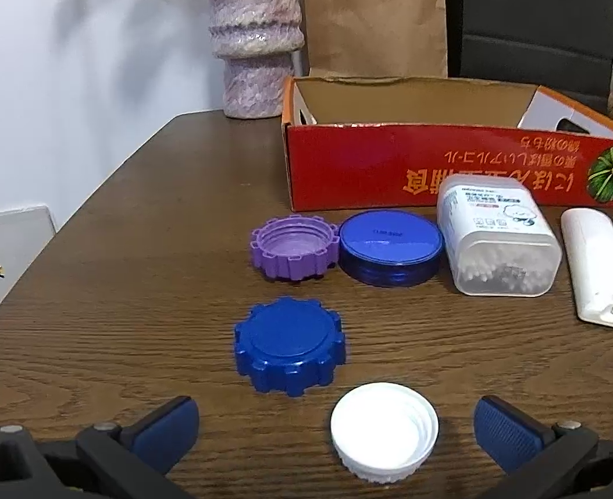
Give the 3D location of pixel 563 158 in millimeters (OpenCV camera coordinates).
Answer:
(213, -82, 313)

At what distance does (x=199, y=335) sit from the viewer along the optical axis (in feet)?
0.748

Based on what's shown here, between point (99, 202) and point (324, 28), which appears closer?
point (99, 202)

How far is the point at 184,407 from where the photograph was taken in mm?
123

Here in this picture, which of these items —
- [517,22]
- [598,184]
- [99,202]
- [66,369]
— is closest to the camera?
[66,369]

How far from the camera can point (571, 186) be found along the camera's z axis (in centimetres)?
32.9

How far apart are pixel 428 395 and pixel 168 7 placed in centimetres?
70.5

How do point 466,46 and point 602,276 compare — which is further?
point 466,46

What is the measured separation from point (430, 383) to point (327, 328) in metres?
0.055

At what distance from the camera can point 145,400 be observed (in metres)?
0.190

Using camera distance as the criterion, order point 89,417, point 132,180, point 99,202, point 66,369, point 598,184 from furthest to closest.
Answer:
point 132,180, point 99,202, point 598,184, point 66,369, point 89,417

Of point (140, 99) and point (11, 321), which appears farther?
point (140, 99)

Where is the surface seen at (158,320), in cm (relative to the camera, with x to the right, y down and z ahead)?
(-8.7, 4.0, 24.1)

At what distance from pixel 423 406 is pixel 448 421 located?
0.023 metres

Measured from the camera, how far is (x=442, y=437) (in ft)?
0.535

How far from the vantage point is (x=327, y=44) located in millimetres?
600

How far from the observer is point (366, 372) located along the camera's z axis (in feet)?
0.652

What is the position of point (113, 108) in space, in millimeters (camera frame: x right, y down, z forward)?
(-355, -263, 713)

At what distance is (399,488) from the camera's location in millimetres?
145

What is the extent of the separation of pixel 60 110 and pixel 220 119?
1.202 feet

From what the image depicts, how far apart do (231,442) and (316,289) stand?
0.111 m

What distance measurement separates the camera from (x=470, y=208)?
246mm

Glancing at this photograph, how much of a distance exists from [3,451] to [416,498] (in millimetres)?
139
